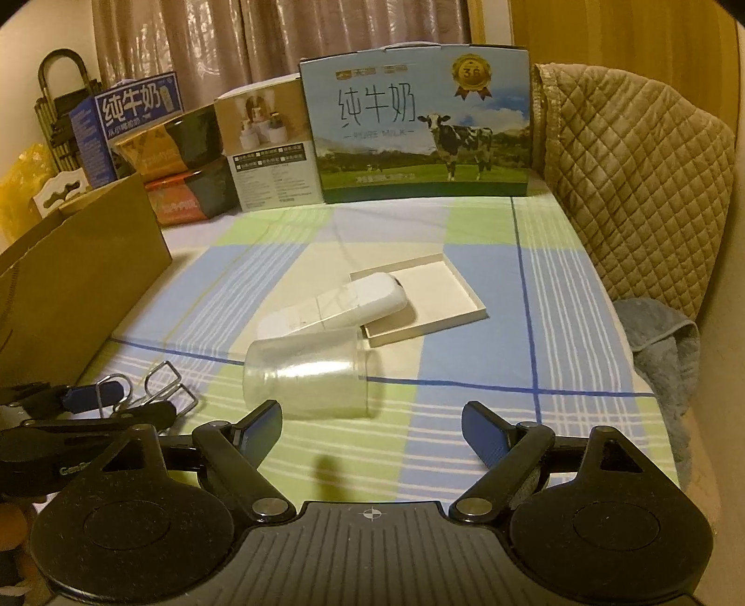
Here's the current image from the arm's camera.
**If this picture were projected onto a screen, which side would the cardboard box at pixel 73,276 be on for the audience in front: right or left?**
left

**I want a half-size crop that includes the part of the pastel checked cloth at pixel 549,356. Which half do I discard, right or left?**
left

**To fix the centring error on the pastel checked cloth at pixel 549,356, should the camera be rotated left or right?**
right

